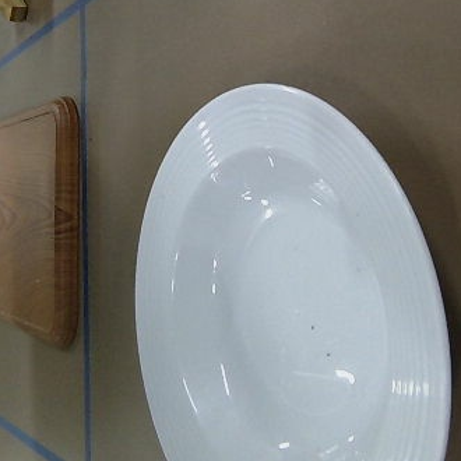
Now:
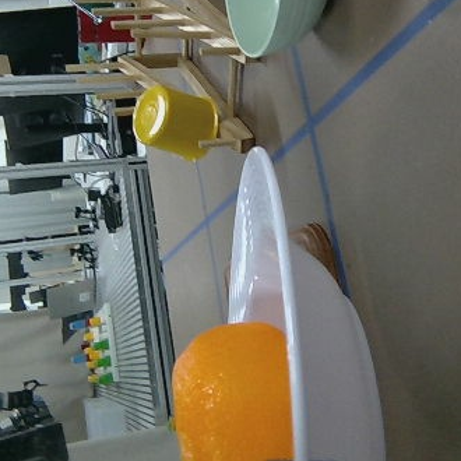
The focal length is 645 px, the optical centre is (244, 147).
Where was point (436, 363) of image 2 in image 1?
hidden
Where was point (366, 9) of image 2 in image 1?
out of view
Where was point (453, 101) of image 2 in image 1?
out of view
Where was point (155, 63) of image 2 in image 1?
out of view
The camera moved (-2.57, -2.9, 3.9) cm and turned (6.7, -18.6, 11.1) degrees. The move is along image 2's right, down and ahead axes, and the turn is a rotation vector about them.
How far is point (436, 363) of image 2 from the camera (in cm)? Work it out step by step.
Match in image 1: hidden, so can't triangulate
Estimated depth ≈ 40.7 cm
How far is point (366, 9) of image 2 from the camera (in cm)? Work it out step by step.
Match in image 1: out of view, so can't triangulate
Estimated depth ≈ 45.0 cm
